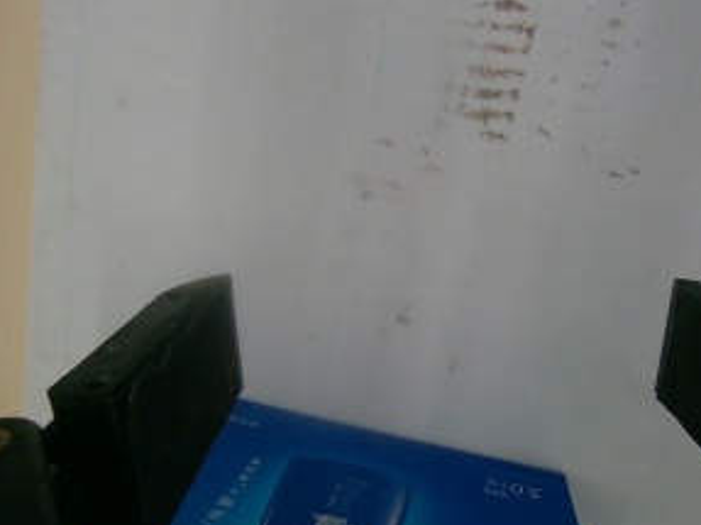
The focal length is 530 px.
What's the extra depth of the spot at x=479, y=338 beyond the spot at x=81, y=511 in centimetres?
Around 23.8 cm.

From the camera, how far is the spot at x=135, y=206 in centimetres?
Around 33.9 cm.

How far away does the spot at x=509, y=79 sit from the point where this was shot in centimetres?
Around 27.7 cm.

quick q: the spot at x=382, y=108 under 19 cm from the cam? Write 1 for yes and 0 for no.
0

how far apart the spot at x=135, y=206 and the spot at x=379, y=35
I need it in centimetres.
Around 17.9 cm.

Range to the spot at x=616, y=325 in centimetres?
Around 28.8 cm.

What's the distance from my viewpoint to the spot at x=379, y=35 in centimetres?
Around 28.7 cm.

